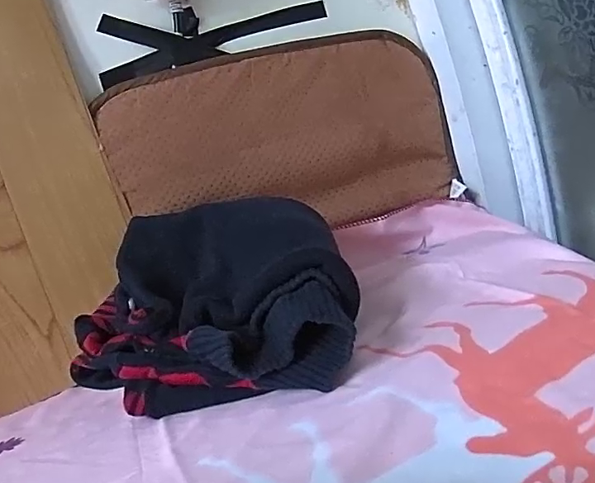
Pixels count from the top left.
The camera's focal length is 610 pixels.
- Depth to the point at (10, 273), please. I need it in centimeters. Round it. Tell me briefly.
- Along the camera's viewing axis, the point at (10, 273) is 43 cm out.
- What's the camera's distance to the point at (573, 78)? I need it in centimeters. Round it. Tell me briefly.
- The point at (573, 78) lies at roughly 55 cm from the camera.
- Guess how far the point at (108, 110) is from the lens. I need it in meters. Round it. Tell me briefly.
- From the viewpoint of this photo, the point at (108, 110) is 0.45 m away.
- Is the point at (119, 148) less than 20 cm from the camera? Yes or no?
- No.
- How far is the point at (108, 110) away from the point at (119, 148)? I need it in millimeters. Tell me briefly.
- The distance separating the point at (108, 110) and the point at (119, 148) is roughly 31 mm.
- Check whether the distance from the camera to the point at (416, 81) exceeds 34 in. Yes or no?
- No.
